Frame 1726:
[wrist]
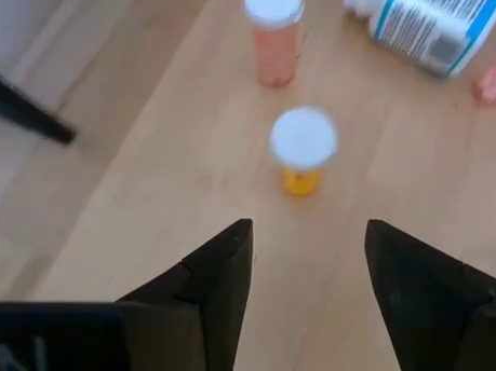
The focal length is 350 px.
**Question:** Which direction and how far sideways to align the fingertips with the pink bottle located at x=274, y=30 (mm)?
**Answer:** Left 11 mm.

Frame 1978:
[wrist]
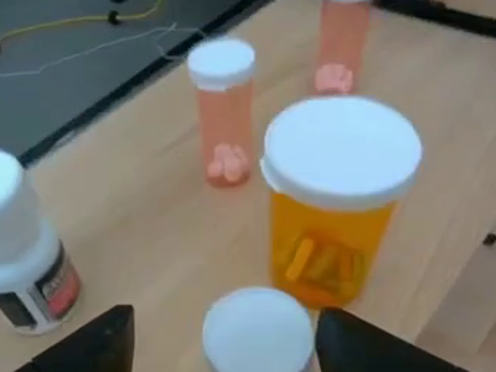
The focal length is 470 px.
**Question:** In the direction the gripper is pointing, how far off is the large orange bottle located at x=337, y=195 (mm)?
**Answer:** 31 mm.

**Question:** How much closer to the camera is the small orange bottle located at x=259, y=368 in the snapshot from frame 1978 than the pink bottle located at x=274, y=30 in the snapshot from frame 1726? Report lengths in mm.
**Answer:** 58 mm.

